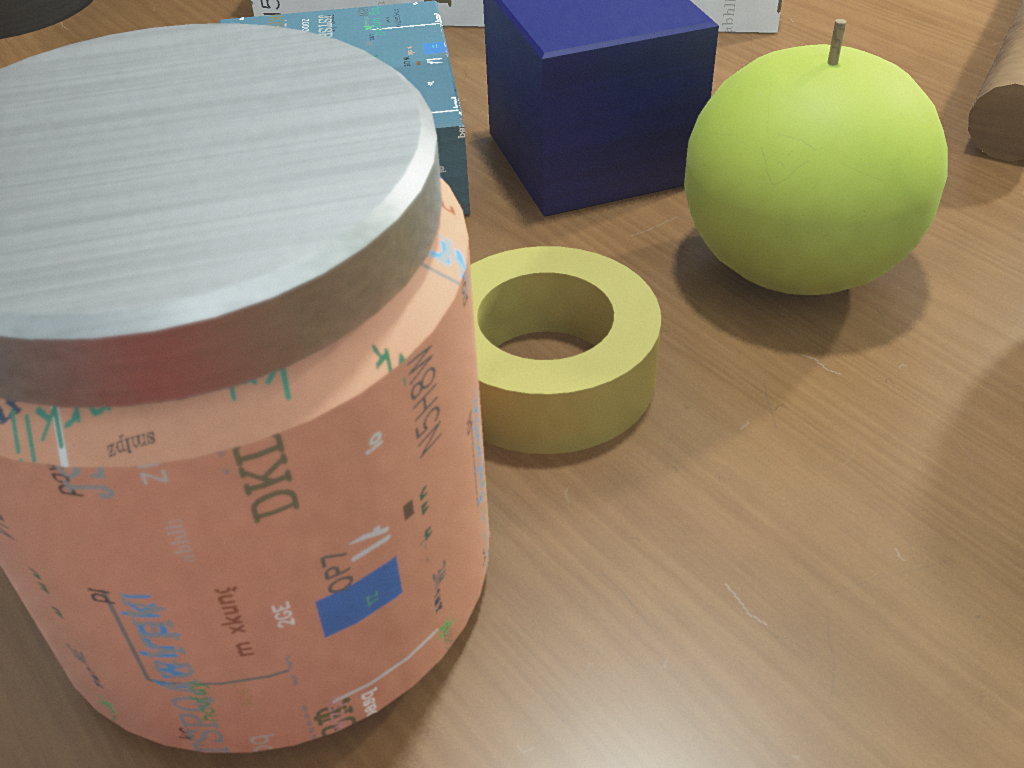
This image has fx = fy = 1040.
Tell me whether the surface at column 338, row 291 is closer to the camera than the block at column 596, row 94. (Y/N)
Y
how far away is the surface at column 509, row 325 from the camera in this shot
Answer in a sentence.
The surface at column 509, row 325 sits 0.262 m from the camera.
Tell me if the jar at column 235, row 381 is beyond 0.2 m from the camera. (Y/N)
N
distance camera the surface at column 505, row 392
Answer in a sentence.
The camera depth at the surface at column 505, row 392 is 0.225 m.
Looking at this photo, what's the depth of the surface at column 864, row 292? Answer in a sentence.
The distance between the lens and the surface at column 864, row 292 is 0.275 m.
